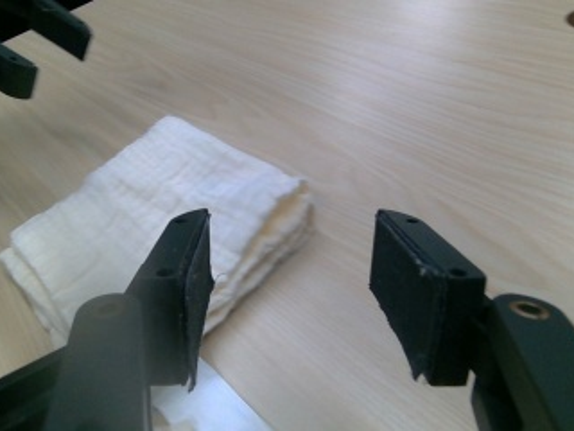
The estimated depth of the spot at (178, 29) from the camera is 0.428 meters.
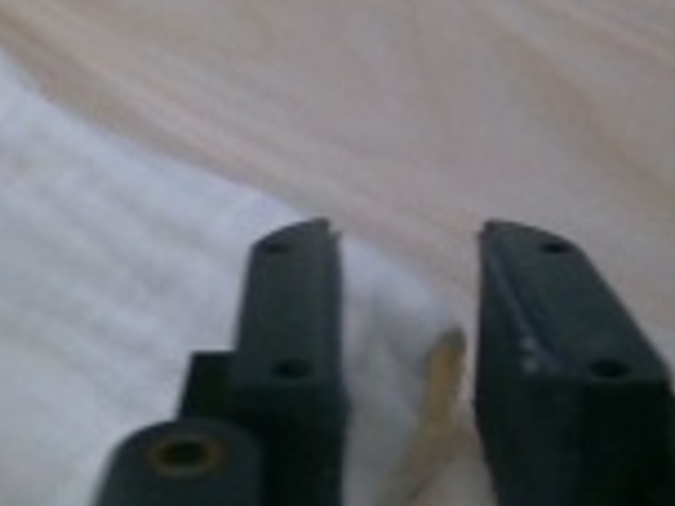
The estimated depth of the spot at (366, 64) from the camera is 0.156 meters.
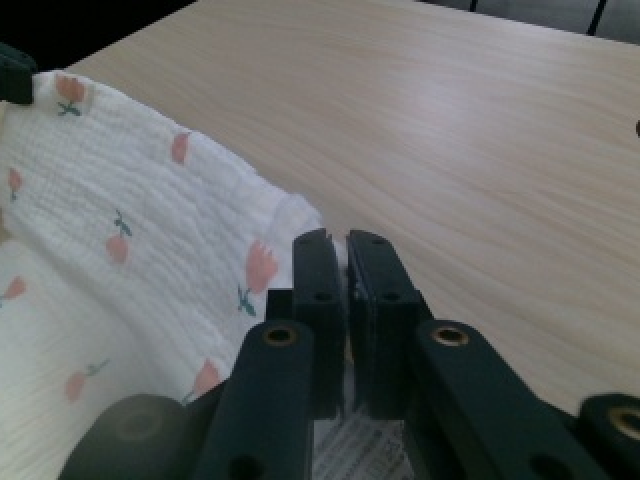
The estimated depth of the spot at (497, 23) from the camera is 0.387 meters.
